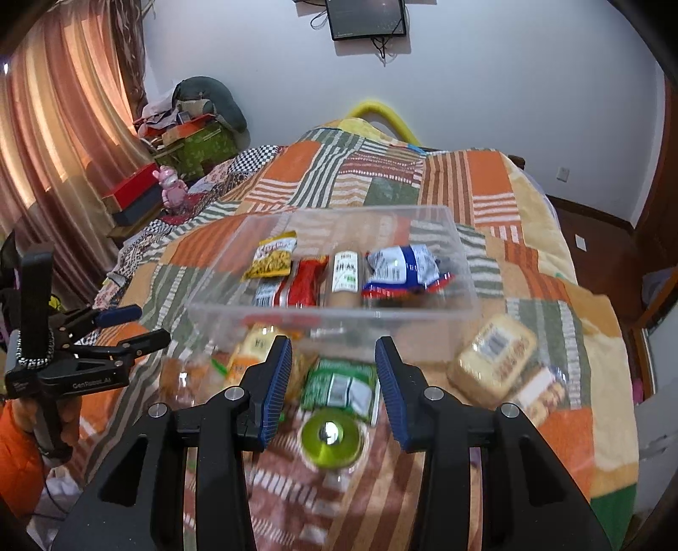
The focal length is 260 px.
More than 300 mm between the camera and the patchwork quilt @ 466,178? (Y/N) Y
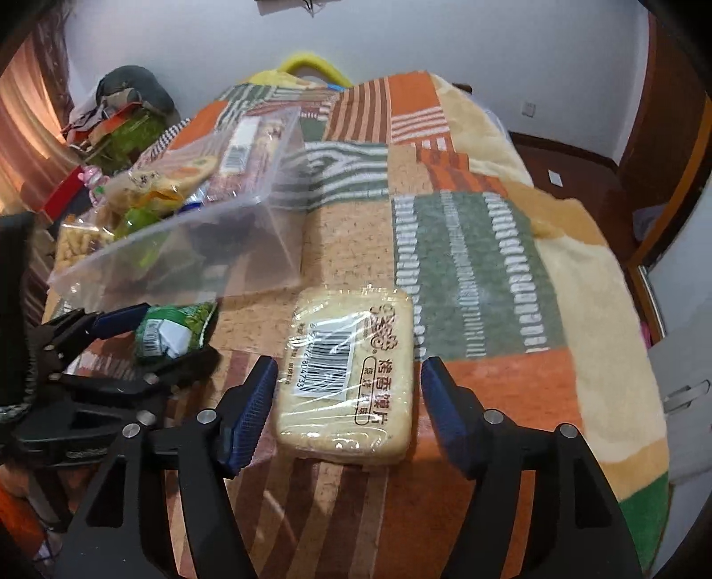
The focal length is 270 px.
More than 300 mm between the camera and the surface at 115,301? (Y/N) N
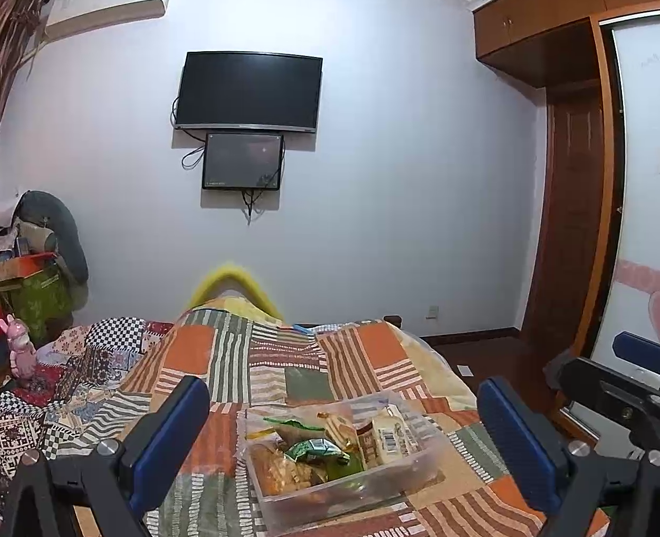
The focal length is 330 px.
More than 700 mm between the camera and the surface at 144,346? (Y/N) Y
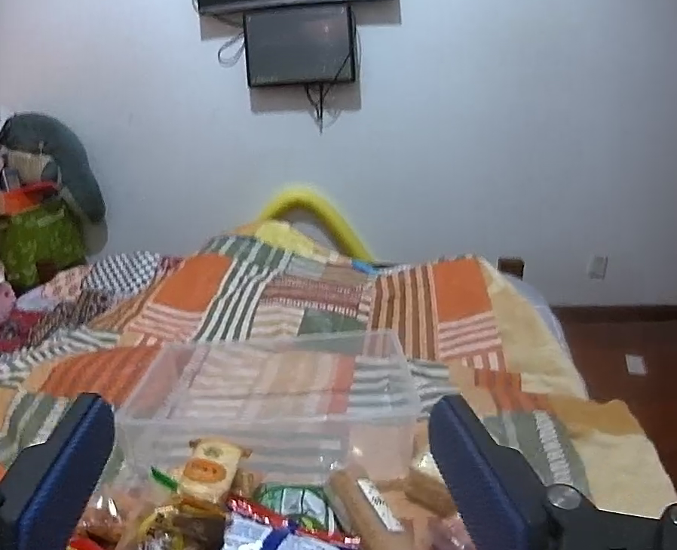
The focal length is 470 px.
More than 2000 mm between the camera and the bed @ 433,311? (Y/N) N
